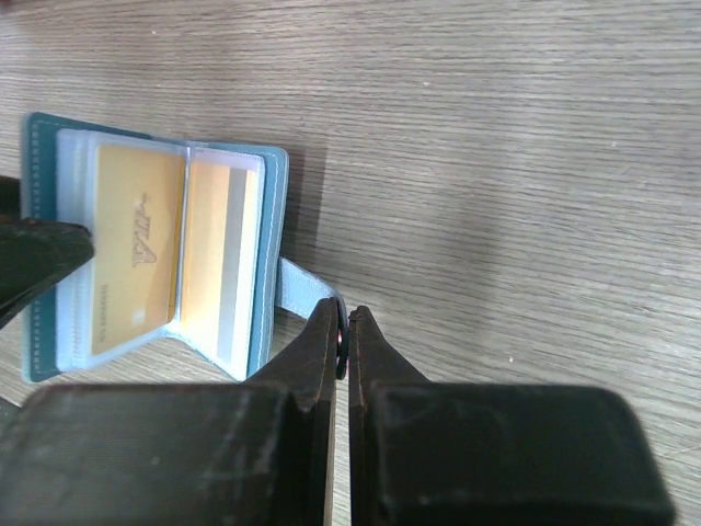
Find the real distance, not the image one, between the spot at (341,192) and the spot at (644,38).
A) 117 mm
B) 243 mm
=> A
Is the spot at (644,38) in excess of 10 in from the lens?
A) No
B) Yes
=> A
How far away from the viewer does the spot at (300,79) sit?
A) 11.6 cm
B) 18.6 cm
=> B
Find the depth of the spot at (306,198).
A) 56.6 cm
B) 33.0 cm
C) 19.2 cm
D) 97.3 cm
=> C
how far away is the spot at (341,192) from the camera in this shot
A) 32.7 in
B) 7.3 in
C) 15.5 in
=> B
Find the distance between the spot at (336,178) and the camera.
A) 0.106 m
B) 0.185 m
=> B
